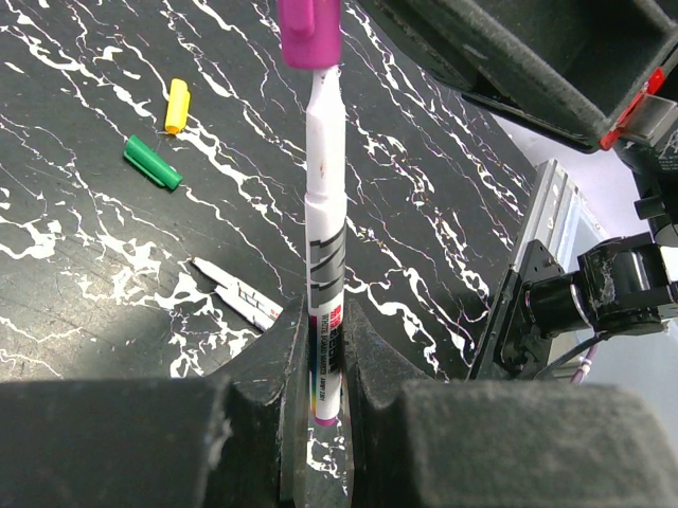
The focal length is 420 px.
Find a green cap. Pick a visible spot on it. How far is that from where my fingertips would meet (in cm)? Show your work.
Where the fingertips would meet: at (326, 309), depth ≈ 14.9 cm
Green cap: at (142, 158), depth ≈ 27.1 cm
Ahead = object depth - fingertip depth = 27.1 - 14.9 = 12.2 cm
Right of the fingertips ≈ -12.2 cm
Down from the fingertips ≈ -8.4 cm
Total distance = √(ahead² + right² + down²) = √(12.2² + (-12.2)² + (-8.4)²) = 19.2 cm
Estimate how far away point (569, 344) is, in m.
0.498
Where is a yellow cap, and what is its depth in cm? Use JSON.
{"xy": [180, 97], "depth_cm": 30.1}
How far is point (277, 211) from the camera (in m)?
0.328
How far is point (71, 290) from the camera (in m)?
0.232
